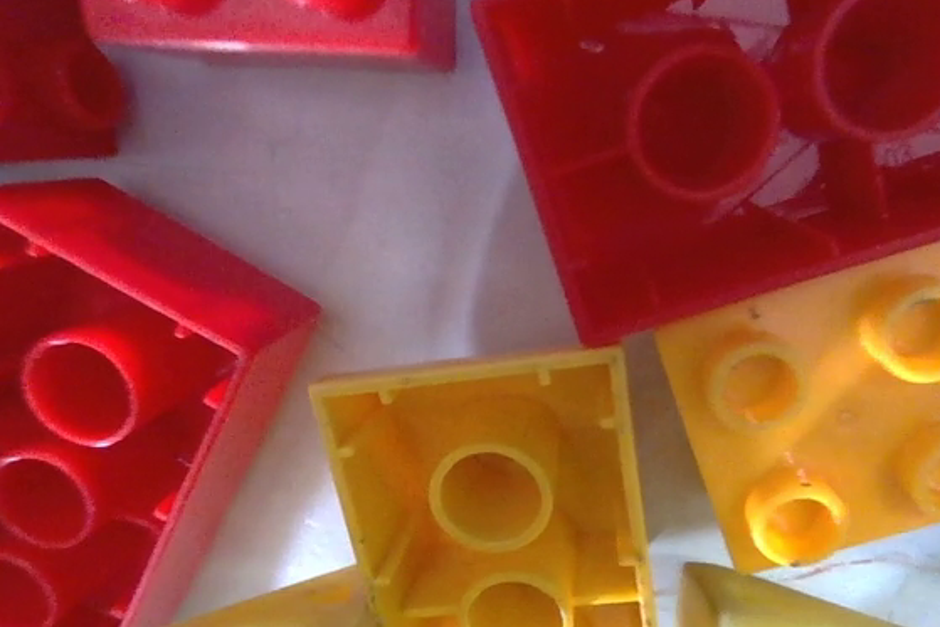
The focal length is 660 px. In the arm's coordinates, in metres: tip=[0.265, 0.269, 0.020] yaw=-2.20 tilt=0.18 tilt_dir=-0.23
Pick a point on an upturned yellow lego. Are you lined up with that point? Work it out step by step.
Upturned yellow lego: at (496, 543)
Spot straight below the gripper: (544, 594)
Offset right in the image ≈ -0.004 m
Offset up in the image ≈ 0.021 m
Image right, in the arm's axes = (cos(yaw), sin(yaw)) = (cos(-2.20), sin(-2.20)) = (-0.589, -0.808)
Image up, in the arm's axes = (-sin(yaw), cos(yaw)) = (0.808, -0.589)
Move = offset right × image right + offset up × image up = -0.004 × (-0.589, -0.808) + 0.021 × (0.808, -0.589) = (0.019, -0.009) m
New position = tip + move = (0.265, 0.269) + (0.019, -0.009) = (0.284, 0.260) m
Length of the move = √(0.019² + (-0.009)²) = 0.021 m
Lined up (within 0.02 m)? 0.021 ≥ 0.02, so no
